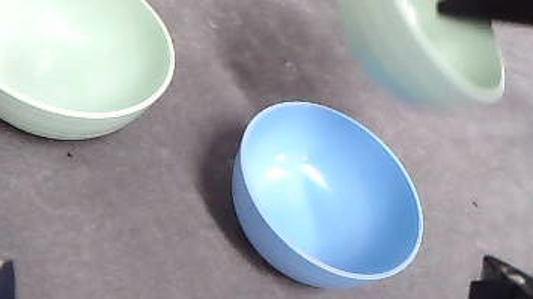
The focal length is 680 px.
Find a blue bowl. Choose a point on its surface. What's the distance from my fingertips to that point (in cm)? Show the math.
Where the fingertips would meet: at (247, 283), depth: about 13.3 cm
Blue bowl: at (324, 197), depth: about 50.2 cm
Forward = object depth - fingertip depth = 50.2 - 13.3 = 36.9 cm
Right of the fingertips: about 5.7 cm
Down from the fingertips: about 1.2 cm
Total distance = sqrt(forward^2 + right^2 + down^2) = sqrt(36.9^2 + 5.7^2 + 1.2^2) = 37.4 cm
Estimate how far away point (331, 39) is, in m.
0.652
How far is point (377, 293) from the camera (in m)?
0.485
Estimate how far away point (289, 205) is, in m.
0.486
